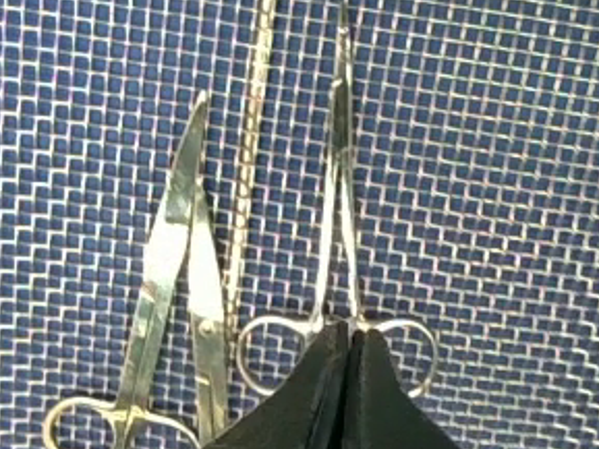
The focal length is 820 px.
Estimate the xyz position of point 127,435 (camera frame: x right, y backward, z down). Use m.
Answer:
(-0.057, -0.280, 0.071)

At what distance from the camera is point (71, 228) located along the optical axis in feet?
0.863

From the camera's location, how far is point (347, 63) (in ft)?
0.781

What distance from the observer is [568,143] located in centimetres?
24.2

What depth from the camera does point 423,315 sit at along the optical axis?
26.1 centimetres

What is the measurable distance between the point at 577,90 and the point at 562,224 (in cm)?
4.2

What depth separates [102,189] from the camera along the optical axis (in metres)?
0.258

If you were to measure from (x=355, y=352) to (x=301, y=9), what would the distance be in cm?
13.1

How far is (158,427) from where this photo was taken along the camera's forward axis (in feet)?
0.918

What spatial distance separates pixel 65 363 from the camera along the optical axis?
0.277 metres

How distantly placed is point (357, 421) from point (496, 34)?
166mm

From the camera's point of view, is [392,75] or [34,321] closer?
[392,75]

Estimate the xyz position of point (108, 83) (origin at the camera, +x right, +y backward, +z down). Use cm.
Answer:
(-5.6, -24.9, -4.1)

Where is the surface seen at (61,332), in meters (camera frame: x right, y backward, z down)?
(-0.077, -0.272, 0.035)

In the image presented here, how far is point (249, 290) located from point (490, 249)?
0.078 m

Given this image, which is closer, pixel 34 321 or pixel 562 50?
pixel 562 50

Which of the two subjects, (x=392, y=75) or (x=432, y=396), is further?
(x=432, y=396)

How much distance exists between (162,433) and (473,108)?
0.149m

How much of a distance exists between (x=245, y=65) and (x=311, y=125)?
2.6 cm

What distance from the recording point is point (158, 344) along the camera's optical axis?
269 millimetres

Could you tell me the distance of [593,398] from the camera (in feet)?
0.870
